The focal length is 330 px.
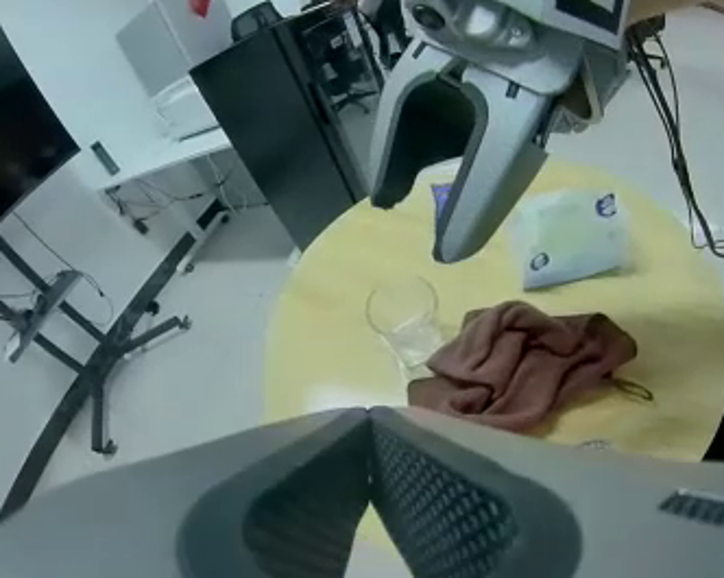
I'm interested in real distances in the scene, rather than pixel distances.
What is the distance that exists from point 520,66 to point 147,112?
3.837 metres

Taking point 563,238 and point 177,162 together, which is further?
point 177,162

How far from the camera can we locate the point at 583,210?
1.504ft

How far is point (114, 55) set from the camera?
228.0cm

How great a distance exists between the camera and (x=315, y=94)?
1.114m

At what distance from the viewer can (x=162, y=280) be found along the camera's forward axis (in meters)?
3.105

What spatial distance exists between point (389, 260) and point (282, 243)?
2310 millimetres

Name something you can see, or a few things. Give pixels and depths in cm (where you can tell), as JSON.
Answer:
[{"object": "cloth", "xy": [531, 360], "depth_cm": 41.6}, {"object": "glass", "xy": [408, 319]}]

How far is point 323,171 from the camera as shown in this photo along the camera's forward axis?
4.635ft

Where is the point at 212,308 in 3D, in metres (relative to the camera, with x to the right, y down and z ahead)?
(-1.229, 0.182, 2.614)

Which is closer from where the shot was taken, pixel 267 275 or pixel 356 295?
pixel 356 295

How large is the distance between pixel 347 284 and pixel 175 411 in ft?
6.574

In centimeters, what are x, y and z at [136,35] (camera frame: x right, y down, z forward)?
(-219.6, -229.7, 221.3)

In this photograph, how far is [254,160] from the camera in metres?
1.477

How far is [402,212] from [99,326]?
3.087 m

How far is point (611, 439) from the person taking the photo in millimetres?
353

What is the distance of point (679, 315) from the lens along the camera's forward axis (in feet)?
1.307
